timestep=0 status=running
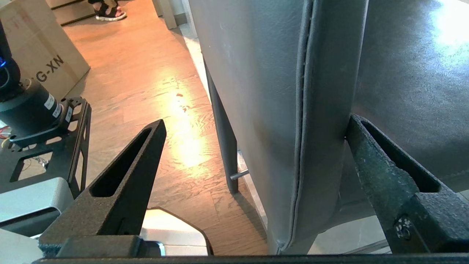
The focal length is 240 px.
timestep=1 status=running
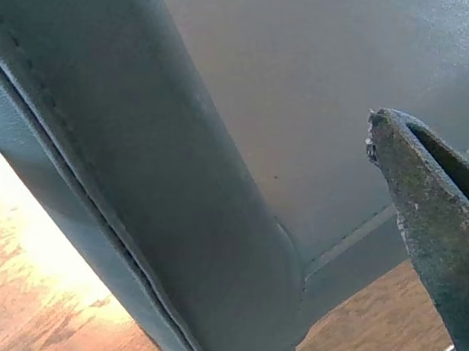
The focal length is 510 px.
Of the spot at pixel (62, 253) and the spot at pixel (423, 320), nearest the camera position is the spot at pixel (423, 320).
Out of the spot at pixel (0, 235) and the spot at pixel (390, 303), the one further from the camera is the spot at pixel (0, 235).
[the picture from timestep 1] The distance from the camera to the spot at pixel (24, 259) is 90 cm.
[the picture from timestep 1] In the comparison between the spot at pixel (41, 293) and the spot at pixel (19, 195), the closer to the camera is the spot at pixel (41, 293).
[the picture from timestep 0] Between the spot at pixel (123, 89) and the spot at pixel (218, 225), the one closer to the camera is the spot at pixel (218, 225).
